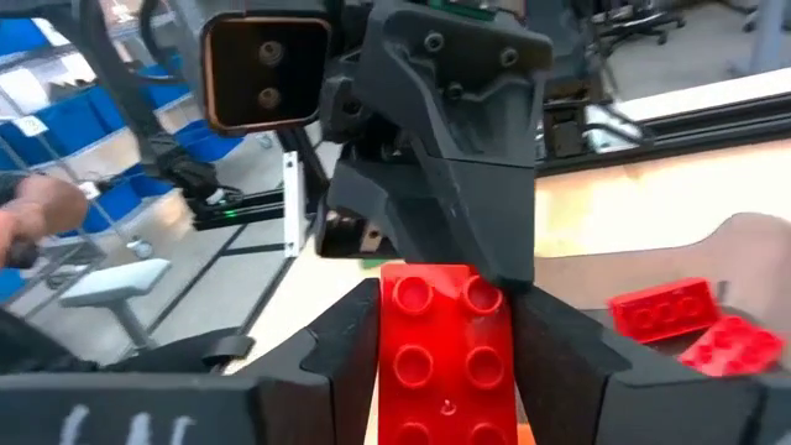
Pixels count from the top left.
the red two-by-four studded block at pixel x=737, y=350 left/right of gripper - right
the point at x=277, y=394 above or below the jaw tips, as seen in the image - below
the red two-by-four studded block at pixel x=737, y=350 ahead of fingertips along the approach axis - 0.10 metres
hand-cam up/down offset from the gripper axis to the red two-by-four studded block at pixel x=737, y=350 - down: 0.10 metres
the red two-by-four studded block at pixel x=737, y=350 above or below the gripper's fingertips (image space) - below
